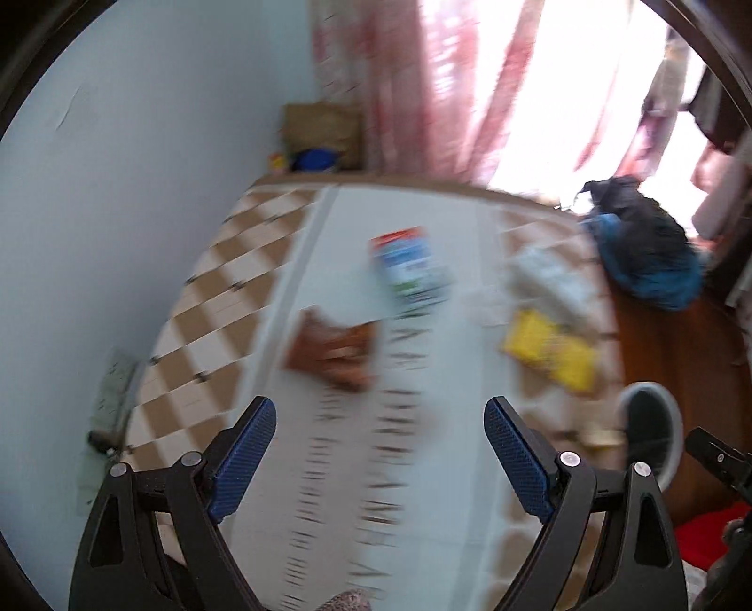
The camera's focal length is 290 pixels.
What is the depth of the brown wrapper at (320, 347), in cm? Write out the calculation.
Physical size ≈ 7.4 cm
Opposite edges: (292, 341), (369, 359)
Apparent size = √((369 - 292)² + (359 - 341)²) = 79 px
Depth = focal length × physical size / apparent size = 290 × 7.4 / 79 = 27.2 cm
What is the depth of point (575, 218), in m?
0.366
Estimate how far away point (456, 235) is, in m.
0.344
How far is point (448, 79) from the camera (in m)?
0.580
